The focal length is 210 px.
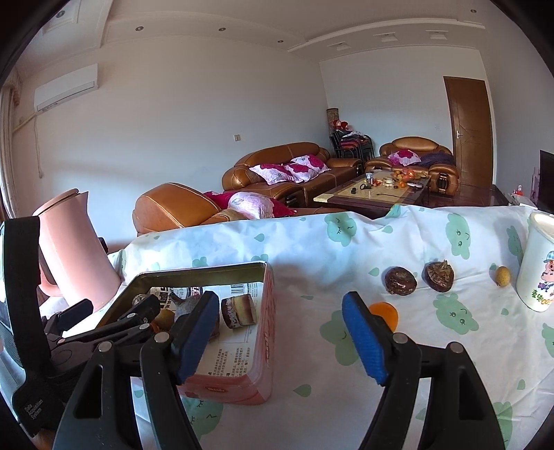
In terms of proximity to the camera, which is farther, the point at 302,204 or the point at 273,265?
the point at 302,204

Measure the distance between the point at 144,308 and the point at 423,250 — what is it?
0.304 m

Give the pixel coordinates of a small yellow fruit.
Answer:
(502, 275)

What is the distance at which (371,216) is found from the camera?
138.4 centimetres

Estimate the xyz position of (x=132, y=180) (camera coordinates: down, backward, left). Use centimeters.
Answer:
(-61.8, -182.5, 158.0)

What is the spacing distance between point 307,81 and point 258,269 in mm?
4532

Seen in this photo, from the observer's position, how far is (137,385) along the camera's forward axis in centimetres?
14.4

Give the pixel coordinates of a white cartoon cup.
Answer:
[538, 263]

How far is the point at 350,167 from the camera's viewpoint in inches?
122.58

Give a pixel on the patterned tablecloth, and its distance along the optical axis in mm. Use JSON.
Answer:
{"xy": [346, 242], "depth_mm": 250}

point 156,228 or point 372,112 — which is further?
point 372,112

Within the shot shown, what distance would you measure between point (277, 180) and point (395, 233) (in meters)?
2.190

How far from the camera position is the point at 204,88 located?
7.024 feet

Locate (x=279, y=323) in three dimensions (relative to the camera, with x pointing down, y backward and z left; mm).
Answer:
(89, -213, -1)

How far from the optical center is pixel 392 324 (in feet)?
0.511

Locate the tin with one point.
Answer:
(267,332)

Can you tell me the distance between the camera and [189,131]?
217.8 centimetres

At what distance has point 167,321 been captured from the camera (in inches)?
8.34

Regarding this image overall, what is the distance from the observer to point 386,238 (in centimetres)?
23.5

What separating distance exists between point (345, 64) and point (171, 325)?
504.9 centimetres
